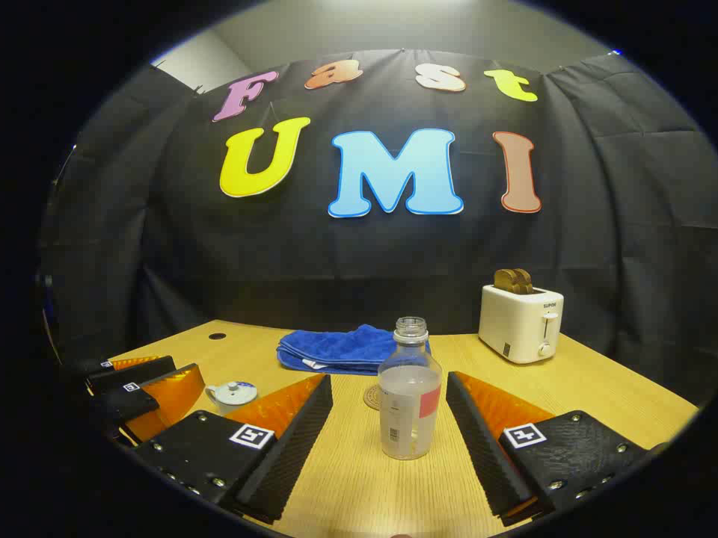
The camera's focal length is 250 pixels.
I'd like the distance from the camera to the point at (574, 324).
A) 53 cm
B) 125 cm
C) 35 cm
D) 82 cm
A) 53 cm
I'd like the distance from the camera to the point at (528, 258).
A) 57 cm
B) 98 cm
A) 57 cm
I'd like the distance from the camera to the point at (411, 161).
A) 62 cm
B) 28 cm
A) 62 cm
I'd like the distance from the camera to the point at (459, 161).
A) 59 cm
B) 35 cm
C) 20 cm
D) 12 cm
A) 59 cm
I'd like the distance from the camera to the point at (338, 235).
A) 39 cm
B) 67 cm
B) 67 cm
